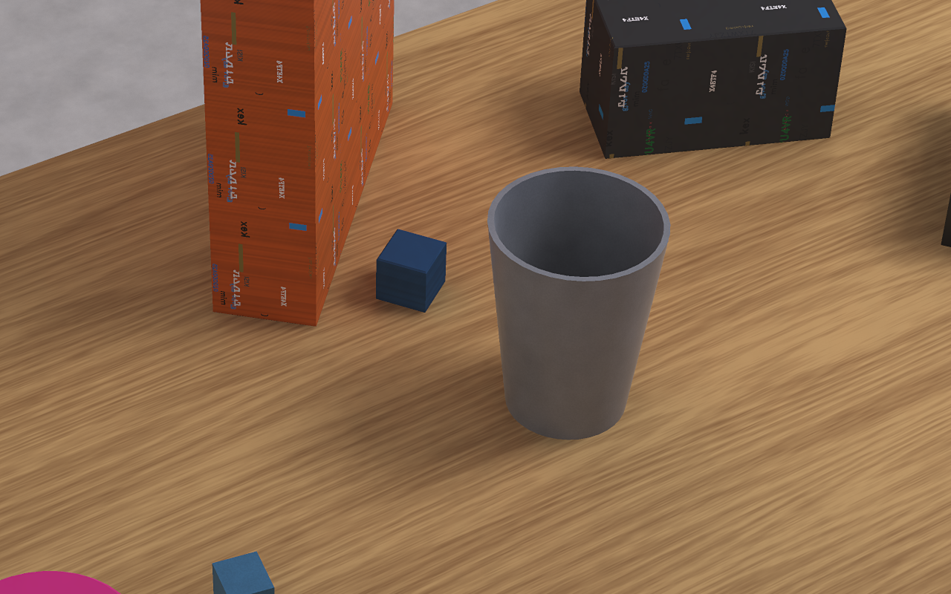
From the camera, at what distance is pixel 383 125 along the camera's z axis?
142.0cm

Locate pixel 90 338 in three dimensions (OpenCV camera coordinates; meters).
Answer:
(-0.189, 0.021, 1.286)

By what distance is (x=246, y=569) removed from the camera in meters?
1.13

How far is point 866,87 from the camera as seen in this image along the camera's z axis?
4.826ft

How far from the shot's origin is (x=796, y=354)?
129.5 cm

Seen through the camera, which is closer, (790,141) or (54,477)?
(54,477)

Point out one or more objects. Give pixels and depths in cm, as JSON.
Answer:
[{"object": "box", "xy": [709, 73], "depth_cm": 138.7}, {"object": "cup", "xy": [573, 318], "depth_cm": 118.1}]

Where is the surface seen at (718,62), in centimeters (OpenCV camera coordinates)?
(12.9, -12.4, 138.4)

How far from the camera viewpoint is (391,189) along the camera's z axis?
4.544 feet

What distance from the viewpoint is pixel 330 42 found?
4.027 ft

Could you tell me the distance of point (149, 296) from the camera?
1.31 metres

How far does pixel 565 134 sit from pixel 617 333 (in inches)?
10.07

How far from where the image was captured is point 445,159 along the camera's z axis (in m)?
1.41

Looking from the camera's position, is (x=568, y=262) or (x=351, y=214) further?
(x=351, y=214)

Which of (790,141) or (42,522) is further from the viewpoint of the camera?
(790,141)

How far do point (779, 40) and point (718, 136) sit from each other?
0.217 ft

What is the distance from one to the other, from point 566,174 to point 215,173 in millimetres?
168

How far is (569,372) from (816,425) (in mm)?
132
